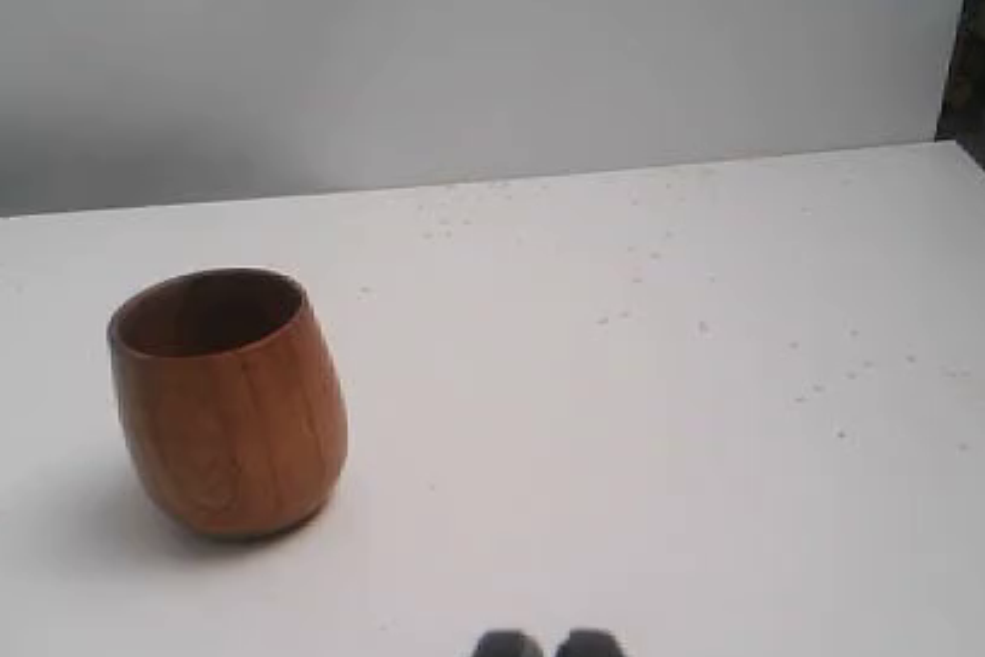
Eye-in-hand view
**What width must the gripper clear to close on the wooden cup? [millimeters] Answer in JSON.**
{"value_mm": 70}

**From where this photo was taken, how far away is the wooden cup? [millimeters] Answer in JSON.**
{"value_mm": 380}

